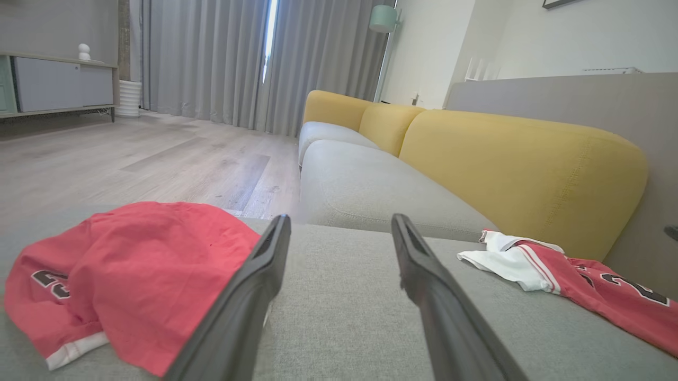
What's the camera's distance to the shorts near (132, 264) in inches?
7.4
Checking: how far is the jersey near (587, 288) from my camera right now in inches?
14.7
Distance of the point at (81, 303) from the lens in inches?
7.0
